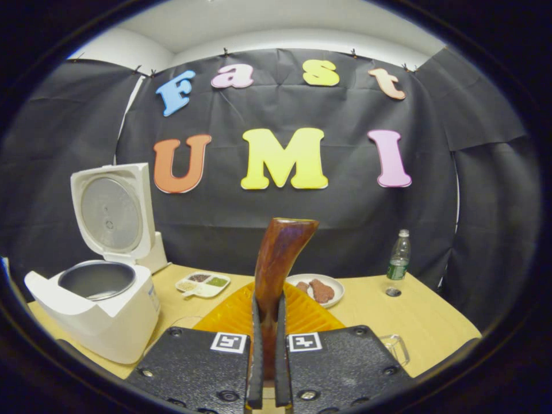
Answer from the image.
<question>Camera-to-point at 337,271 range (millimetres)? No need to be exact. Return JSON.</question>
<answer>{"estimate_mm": 725}</answer>
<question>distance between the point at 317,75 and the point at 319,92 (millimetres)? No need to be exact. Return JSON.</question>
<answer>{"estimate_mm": 148}</answer>
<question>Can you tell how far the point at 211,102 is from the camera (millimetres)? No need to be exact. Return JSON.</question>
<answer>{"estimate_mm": 738}</answer>
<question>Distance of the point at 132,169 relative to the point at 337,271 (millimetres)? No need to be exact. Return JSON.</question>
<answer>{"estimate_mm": 818}</answer>
